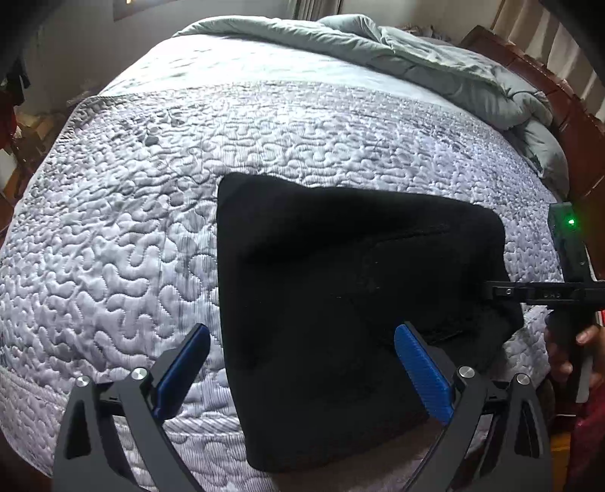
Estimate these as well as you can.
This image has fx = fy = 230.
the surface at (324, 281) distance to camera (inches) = 6
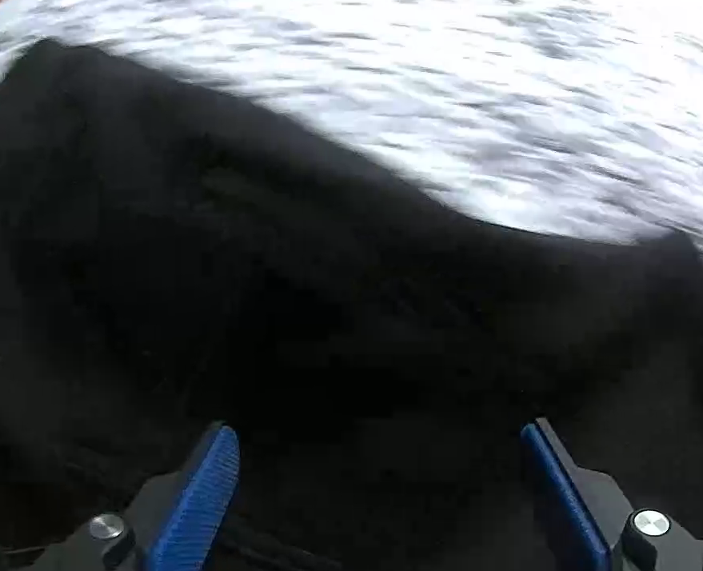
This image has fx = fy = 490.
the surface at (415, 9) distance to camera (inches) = 11
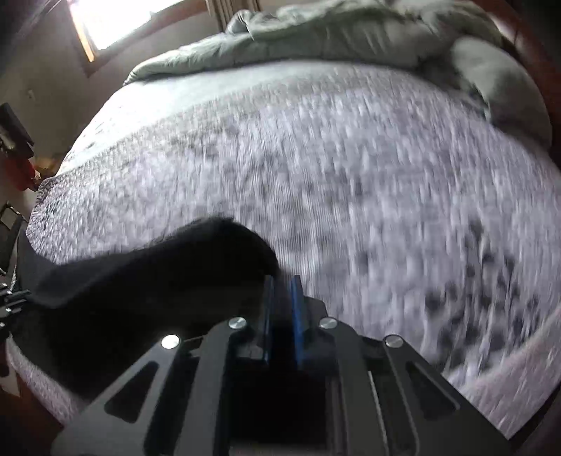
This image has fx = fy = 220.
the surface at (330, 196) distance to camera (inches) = 8
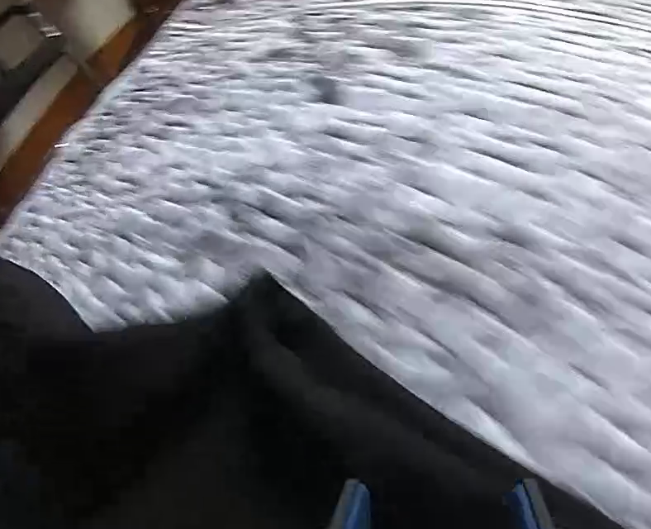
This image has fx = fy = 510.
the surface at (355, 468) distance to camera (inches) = 7
